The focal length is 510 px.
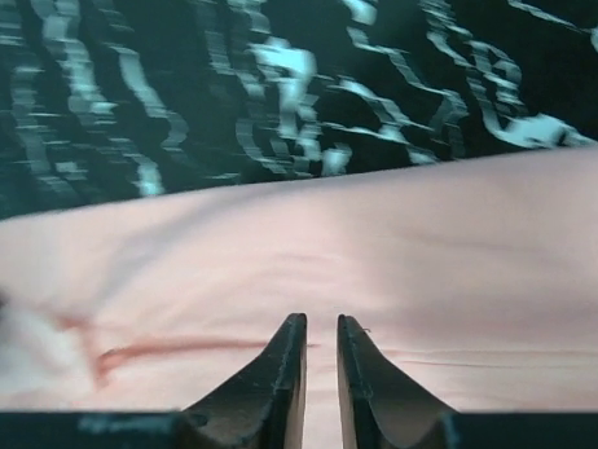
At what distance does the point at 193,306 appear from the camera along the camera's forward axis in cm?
33.4

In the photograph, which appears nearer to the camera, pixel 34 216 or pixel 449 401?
pixel 449 401

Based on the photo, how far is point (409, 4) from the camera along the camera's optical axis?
0.26 meters

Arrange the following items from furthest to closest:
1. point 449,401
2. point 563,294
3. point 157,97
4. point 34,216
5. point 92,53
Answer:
1. point 34,216
2. point 92,53
3. point 157,97
4. point 449,401
5. point 563,294

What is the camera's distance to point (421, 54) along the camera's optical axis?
25.9 cm

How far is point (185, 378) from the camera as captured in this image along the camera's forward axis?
0.34m

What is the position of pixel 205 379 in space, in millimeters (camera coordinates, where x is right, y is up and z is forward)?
(-63, -104, 336)

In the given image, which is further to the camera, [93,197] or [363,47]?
[93,197]

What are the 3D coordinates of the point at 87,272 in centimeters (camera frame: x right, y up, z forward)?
(-15.5, -3.6, 37.8)

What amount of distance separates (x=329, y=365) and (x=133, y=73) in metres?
0.23

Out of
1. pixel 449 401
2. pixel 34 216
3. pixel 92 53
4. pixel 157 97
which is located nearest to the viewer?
pixel 449 401

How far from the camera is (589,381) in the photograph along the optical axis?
22.7 centimetres

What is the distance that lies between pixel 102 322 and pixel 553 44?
33.4cm

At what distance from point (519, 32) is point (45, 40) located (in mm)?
327

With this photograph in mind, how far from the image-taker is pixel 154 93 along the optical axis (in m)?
0.34

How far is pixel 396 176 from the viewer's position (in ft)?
0.88

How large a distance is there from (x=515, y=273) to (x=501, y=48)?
107 mm

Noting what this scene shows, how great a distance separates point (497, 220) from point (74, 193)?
0.983ft

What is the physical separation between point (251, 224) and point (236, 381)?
0.22 meters

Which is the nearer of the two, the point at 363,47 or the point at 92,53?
the point at 363,47

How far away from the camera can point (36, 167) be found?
15.86 inches

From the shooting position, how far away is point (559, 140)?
230mm

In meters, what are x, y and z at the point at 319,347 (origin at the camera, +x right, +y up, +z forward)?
(0.012, -0.072, 0.294)
